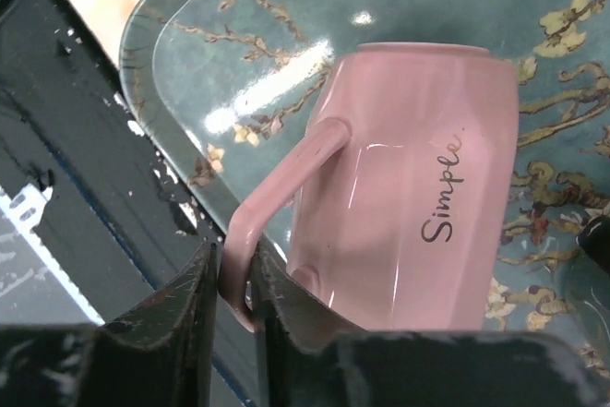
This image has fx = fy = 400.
1. Which edge of the pink mug, left or right as the camera sees it, should a person grab to hold it at the end nearest the gripper?
left
2. Which side of the pink mug would you tap to send it away from the middle of the picture, right or left?
left
